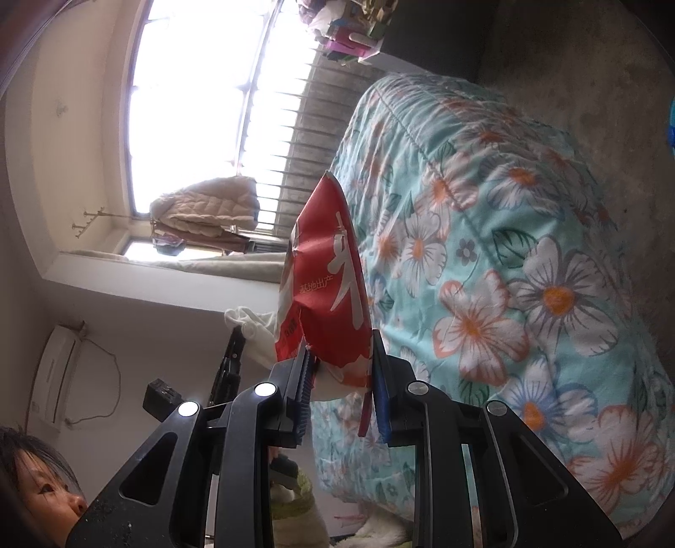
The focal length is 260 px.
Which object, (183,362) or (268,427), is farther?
(183,362)

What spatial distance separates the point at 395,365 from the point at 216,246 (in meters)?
2.237

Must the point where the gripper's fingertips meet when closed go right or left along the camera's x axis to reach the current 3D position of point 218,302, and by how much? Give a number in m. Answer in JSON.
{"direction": "left", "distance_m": 0.781}

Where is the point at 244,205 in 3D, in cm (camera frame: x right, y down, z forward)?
(-86.9, -62.1, 207.2)

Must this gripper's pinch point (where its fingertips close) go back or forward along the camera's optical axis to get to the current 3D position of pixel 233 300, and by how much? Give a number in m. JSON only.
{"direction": "forward", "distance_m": 1.387}

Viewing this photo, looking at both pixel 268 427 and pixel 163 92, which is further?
pixel 163 92

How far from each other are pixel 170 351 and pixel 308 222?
1933 millimetres

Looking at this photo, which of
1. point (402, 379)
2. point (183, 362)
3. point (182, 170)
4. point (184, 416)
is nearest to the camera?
point (184, 416)

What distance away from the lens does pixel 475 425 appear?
0.204 ft

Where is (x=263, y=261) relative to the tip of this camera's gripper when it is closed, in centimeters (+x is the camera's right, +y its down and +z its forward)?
(-58.9, -15.3, 168.1)

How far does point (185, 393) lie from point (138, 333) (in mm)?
563

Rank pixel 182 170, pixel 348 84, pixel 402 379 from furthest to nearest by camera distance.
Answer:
pixel 182 170 → pixel 348 84 → pixel 402 379

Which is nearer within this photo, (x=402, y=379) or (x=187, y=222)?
(x=402, y=379)

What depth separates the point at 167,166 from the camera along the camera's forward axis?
2.143 meters

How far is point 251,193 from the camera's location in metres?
2.107

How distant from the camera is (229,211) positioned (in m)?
2.010

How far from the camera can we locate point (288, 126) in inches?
79.37

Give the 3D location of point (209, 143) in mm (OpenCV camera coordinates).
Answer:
(-1365, -1344, 2106)

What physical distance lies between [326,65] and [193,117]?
1.376 meters

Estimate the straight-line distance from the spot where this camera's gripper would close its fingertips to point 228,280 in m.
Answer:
1.691

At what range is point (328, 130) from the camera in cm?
210.4

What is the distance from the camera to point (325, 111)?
1967mm

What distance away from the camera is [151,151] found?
198.5 centimetres

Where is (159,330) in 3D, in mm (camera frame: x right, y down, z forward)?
(-1239, 357, 1383)

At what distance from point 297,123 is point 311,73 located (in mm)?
494

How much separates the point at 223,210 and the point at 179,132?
111.9 cm

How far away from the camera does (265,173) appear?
2344 mm
